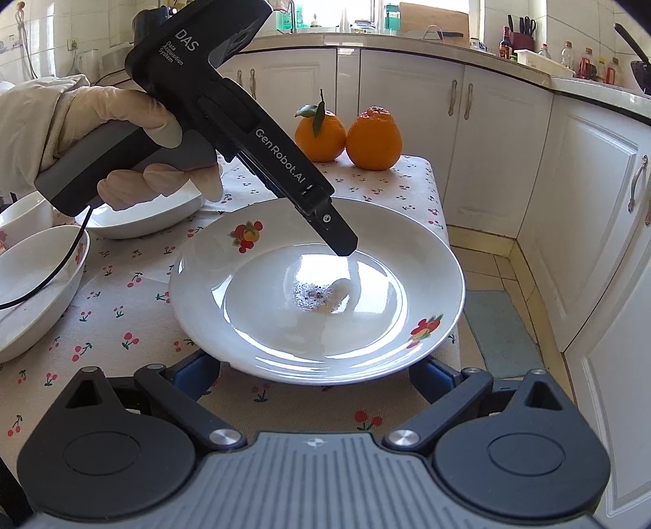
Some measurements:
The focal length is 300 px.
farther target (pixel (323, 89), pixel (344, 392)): Pixel (323, 89)
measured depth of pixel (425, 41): 74.6 cm
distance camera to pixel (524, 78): 70.0 cm
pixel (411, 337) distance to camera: 14.1 cm
